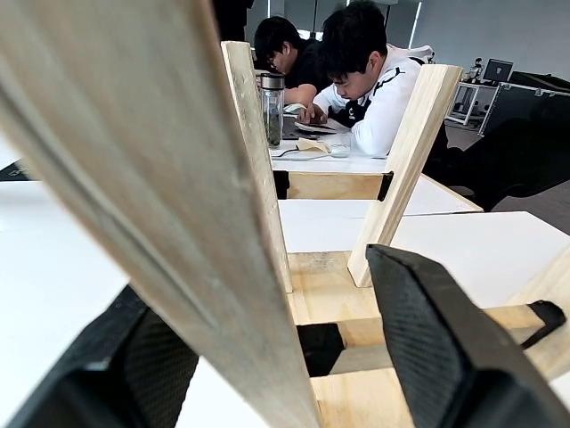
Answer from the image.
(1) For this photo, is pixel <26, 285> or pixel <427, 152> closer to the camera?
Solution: Pixel <427, 152>
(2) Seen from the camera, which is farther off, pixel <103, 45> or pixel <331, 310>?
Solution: Pixel <331, 310>
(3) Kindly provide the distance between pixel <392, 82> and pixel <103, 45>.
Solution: 0.965 m
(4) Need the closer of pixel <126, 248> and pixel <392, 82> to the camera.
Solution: Pixel <126, 248>
